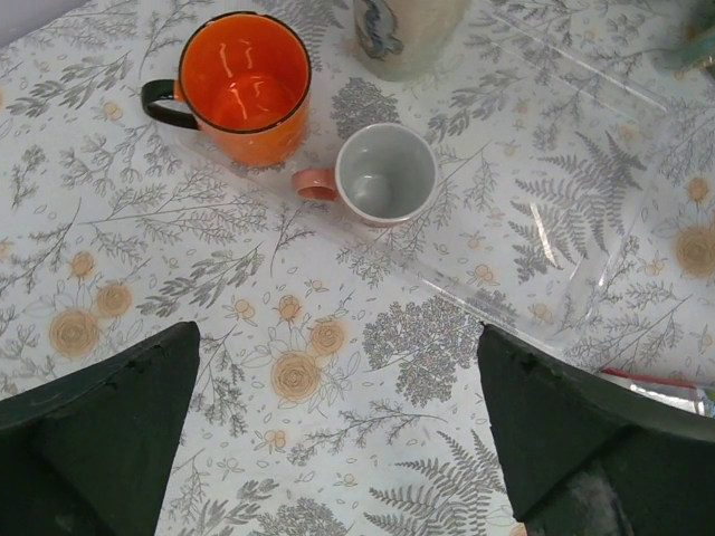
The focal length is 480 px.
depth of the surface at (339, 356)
Roughly 0.396 m.

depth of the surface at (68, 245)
Roughly 0.387 m.

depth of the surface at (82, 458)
Roughly 0.082 m.

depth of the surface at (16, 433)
Roughly 0.065 m.

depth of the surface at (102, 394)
Roughly 0.088 m.

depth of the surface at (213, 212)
Roughly 0.399 m.

